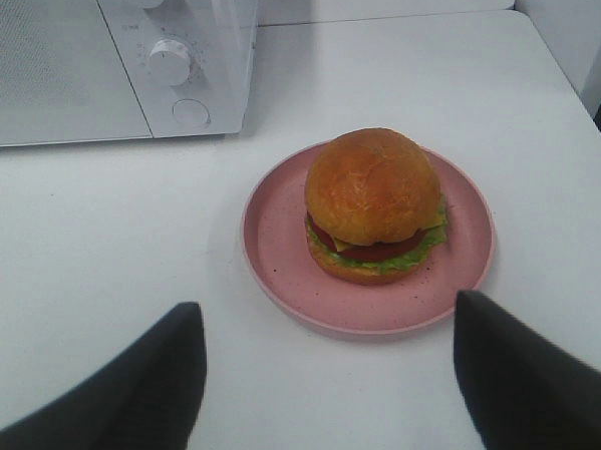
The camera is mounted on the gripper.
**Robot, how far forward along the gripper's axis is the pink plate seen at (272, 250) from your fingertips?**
10.5 inches

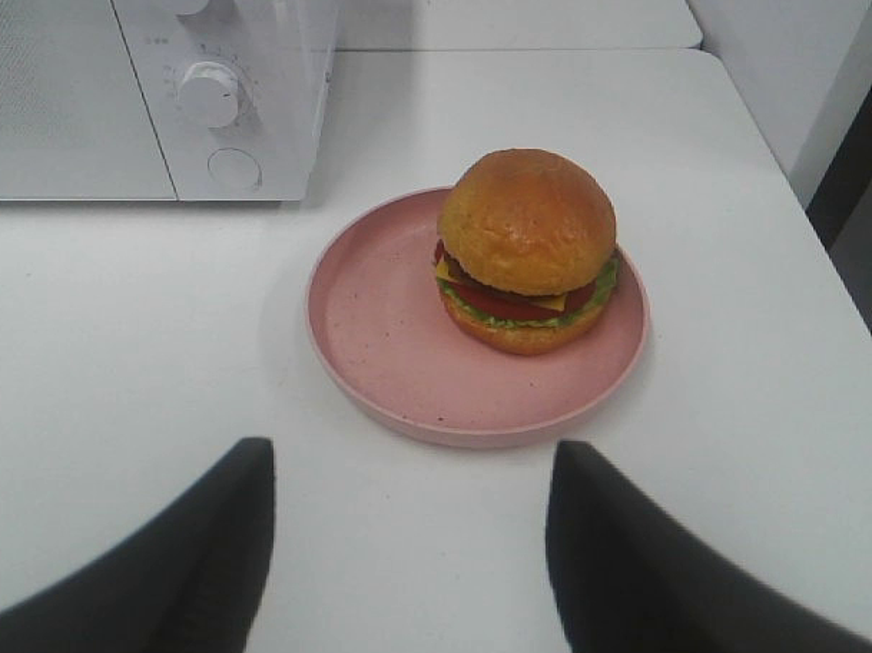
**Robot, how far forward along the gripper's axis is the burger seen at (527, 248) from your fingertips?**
10.8 inches

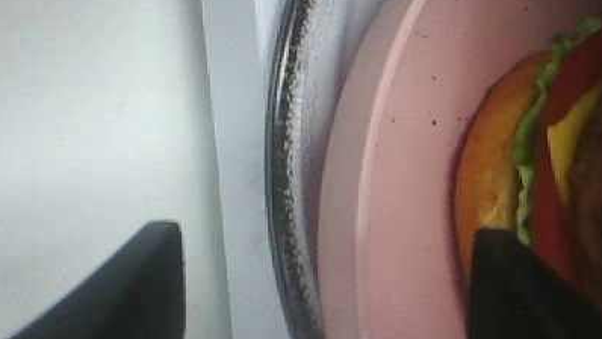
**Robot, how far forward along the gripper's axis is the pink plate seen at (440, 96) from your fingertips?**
3.7 inches

